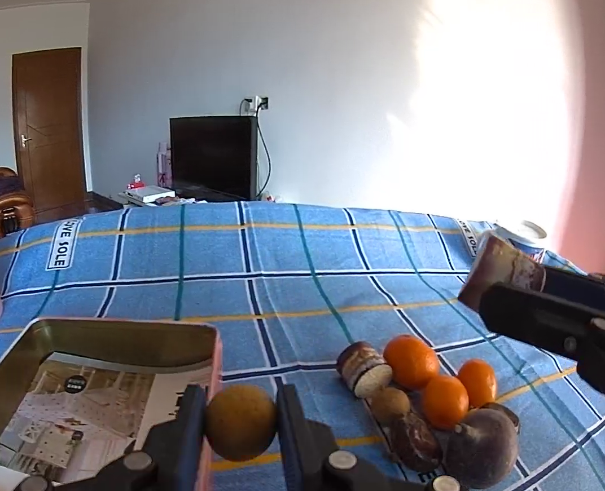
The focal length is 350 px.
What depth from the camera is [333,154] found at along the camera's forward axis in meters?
1.52

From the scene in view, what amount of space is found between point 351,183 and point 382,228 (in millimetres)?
1030

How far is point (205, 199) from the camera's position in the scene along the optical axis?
1894 millimetres

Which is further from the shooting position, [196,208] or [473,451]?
[196,208]

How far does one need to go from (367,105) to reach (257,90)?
667 millimetres

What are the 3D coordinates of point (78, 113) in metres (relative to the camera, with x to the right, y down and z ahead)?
(-2.605, -1.787, 3.386)

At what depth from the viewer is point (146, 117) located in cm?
253.1

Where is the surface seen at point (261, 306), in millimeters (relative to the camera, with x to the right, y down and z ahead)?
(-41, 61, 338)

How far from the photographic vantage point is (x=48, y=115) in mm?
3077

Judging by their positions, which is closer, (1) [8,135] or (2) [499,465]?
(2) [499,465]

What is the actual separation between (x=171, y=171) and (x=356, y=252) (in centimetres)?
193.7

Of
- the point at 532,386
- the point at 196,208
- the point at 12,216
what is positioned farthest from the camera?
the point at 12,216

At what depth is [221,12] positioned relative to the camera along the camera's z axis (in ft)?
5.67

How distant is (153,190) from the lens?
6.989 feet

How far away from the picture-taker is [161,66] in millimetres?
2250

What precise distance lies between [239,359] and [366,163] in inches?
50.80

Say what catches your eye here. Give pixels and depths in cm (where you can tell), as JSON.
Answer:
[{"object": "tin", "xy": [213, 367]}, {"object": "blue checked cloth", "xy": [306, 283], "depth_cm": 39.5}]

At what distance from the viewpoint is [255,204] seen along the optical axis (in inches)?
18.54
